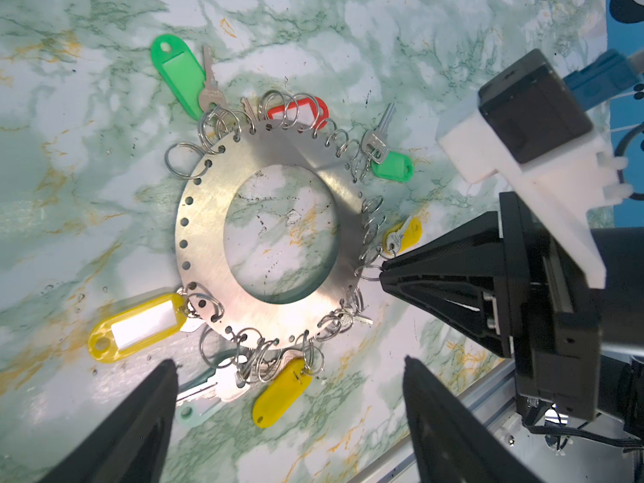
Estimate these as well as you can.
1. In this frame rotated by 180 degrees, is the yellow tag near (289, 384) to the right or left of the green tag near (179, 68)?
left
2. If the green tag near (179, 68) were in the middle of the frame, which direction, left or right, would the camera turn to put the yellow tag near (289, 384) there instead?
right
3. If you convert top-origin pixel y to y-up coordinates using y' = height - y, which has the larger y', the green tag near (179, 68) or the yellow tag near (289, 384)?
the green tag
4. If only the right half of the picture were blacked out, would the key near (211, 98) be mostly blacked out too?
no
